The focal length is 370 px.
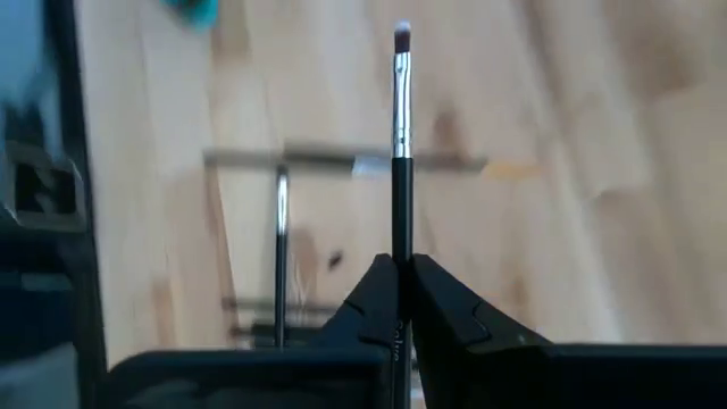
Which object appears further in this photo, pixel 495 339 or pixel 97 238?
pixel 97 238

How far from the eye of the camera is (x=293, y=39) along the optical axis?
10.18 inches

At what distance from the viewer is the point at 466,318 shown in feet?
0.217

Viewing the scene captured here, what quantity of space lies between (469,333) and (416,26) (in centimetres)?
23.5

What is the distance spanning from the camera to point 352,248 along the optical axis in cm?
23.1

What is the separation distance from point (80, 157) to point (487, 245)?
0.288m

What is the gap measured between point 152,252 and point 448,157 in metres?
0.207

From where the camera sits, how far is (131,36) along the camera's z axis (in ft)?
0.907

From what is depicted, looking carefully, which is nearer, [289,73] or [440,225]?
[440,225]

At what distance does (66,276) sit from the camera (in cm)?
25.2

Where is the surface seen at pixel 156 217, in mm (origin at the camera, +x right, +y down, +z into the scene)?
(-147, 9, 251)

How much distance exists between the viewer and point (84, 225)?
24.5 cm

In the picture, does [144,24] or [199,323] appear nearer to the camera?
[199,323]

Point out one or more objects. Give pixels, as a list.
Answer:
- thin dark-handled paintbrush (400, 136)

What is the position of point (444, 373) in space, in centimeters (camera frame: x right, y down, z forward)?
(1.3, 3.1, 6.7)

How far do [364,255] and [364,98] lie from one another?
103 mm

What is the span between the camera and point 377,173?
236 mm

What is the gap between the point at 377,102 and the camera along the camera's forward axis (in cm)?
24.3
